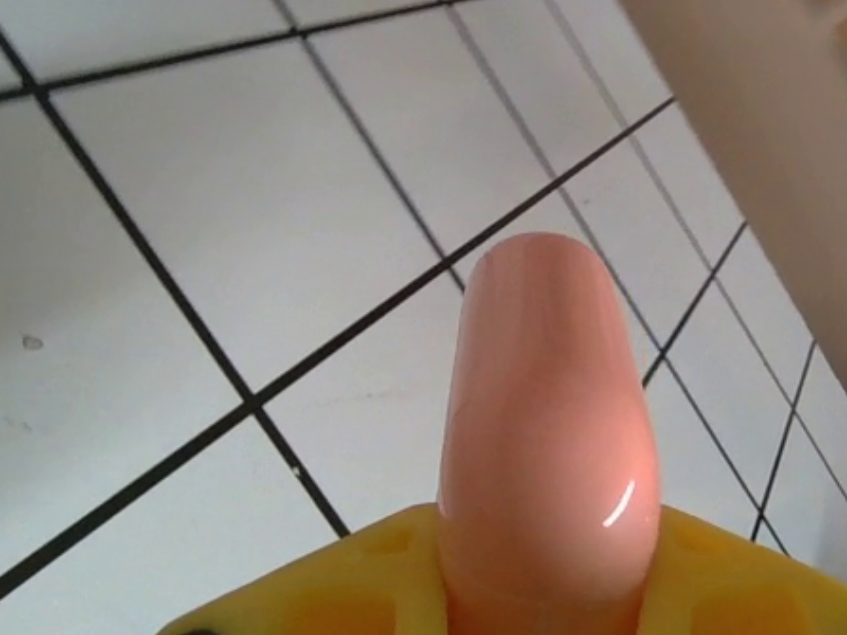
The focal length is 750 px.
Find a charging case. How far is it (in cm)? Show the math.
Position in the image: (544, 425)
Edges: (440, 479), (660, 479)
Size in pixels = 660 - 440 = 220 px
Physical size ~ 2.2 cm
Depth = focal length * physical size / size in pixels = 750 * 2.2 / 220 = 7.5 cm
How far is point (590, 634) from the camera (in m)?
0.07
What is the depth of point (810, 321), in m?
0.60
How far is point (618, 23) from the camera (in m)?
0.50
